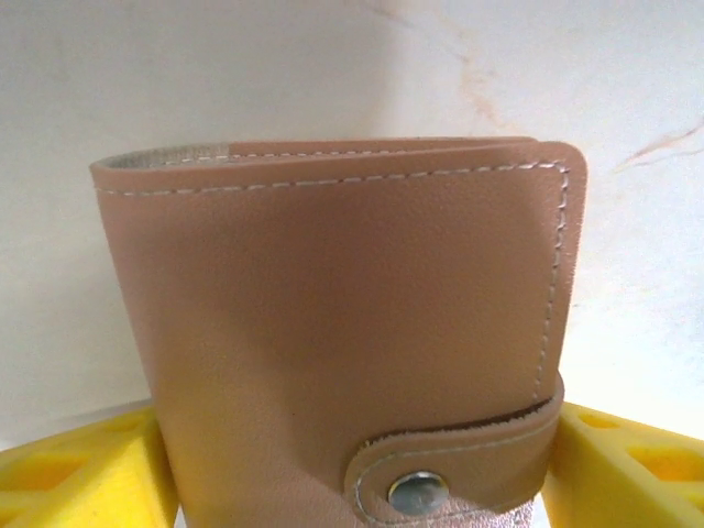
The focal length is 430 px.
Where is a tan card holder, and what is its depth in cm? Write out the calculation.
Position in the image: (341, 308)
Endpoints: (134, 332), (564, 332)
Size in pixels = 564 - 134 = 430 px
Physical size: about 7.1 cm
Depth = focal length * physical size / size in pixels = 430 * 7.1 / 430 = 7.1 cm
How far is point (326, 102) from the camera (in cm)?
8.0
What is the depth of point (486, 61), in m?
0.08
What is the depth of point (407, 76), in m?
0.08
